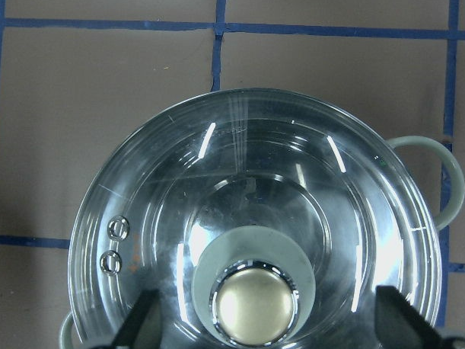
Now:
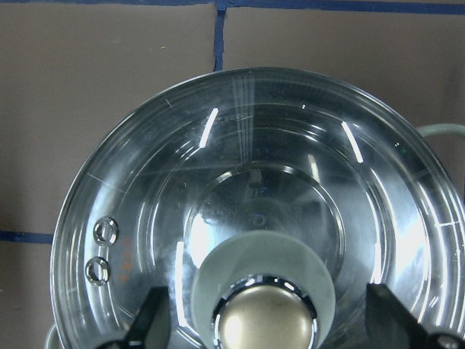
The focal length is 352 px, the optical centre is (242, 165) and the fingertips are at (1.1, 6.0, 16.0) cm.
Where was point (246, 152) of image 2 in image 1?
[240, 162]
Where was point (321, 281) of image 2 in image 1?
[303, 269]
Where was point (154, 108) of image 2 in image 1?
[159, 123]
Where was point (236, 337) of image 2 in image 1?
[230, 312]
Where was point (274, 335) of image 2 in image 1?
[262, 309]
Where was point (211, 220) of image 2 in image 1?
[210, 224]
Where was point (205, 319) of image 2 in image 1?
[203, 301]
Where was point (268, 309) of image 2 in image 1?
[257, 287]
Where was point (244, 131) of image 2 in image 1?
[239, 143]
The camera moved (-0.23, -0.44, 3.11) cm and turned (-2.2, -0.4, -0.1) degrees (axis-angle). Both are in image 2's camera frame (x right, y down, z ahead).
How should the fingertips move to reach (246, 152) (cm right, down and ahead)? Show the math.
In image 1: (240, 162)
Lens distortion: small
Without the rotation = (240, 162) rotated by (2.2, 0.4, 0.1) degrees = (242, 148)
Disparity in x = 242 - 246 = -4 px, too small to triangulate
Estimated depth ≈ 26.6 cm
Right of the camera = (x - centre x) * depth / focal length = (246 - 242) * 26.6 / 352 = 0.3 cm
Down from the camera = (y - centre y) * depth / focal length = (152 - 165) * 26.6 / 352 = -1.0 cm
From the fingertips = (right, down, depth) - fingertips = (0.3, -1.0, 26.6) - (1.1, 6.0, 16.0) = (-0.8, -7.0, 10.6) cm
Between the fingers? no
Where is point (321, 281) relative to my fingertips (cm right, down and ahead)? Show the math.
In image 1: (303, 269)
Lens distortion: small
Without the rotation = (303, 269) rotated by (2.2, 0.4, 0.1) degrees = (305, 255)
Disparity in y = 255 - 281 = -26 px
Pixels from centre = 255 - 165 = 90 px
Depth = (focal length * move down - pixels from centre * move ahead) / disparity = (352 * (-0.44) - 90 * 3.11) / (-26) = (-154.88 - 279.9) / (-26) = -434.78 / (-26) = 16.7 cm
Right of the camera = (x - centre x) * depth / focal length = (321 - 242) * 16.7 / 352 = 3.7 cm
Down from the camera = (y - centre y) * depth / focal length = (281 - 165) * 16.7 / 352 = 5.5 cm
From the fingertips = (right, down, depth) - fingertips = (3.7, 5.5, 16.7) - (1.1, 6.0, 16.0) = (2.6, -0.5, 0.7) cm
Between the fingers? maybe
